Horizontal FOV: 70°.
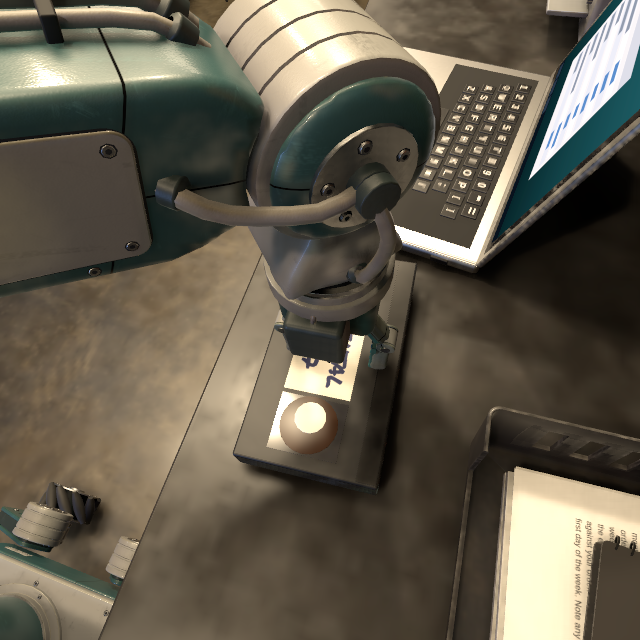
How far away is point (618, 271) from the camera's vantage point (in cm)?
39.5

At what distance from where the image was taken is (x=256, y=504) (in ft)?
1.06

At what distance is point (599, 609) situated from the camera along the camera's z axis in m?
0.25

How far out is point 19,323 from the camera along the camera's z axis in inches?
62.77

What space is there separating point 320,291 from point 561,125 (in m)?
0.28

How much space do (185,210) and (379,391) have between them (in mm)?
232

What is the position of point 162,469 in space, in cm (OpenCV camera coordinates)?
(-45.3, 43.0, 131.5)

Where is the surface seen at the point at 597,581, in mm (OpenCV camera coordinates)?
(155, 146, 255)

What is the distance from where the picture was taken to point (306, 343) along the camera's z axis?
9.65 inches

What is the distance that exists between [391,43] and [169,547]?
32.4 centimetres

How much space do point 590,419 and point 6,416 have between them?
5.328 feet

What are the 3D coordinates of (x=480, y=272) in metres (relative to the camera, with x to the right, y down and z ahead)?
(0.142, -0.042, 0.405)

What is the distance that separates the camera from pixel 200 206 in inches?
5.18

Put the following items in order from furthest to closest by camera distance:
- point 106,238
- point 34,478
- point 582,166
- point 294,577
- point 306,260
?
1. point 34,478
2. point 294,577
3. point 582,166
4. point 306,260
5. point 106,238

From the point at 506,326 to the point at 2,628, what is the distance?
2.628 feet

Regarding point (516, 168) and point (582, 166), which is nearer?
point (582, 166)

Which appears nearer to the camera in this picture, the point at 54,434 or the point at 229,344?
the point at 229,344

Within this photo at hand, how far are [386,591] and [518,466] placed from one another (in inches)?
4.85

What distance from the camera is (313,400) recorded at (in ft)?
1.09

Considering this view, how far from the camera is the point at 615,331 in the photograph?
36.9cm

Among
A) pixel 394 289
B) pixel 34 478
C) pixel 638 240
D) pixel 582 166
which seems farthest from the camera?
pixel 34 478

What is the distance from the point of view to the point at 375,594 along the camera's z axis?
293mm

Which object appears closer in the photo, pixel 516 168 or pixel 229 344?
pixel 229 344
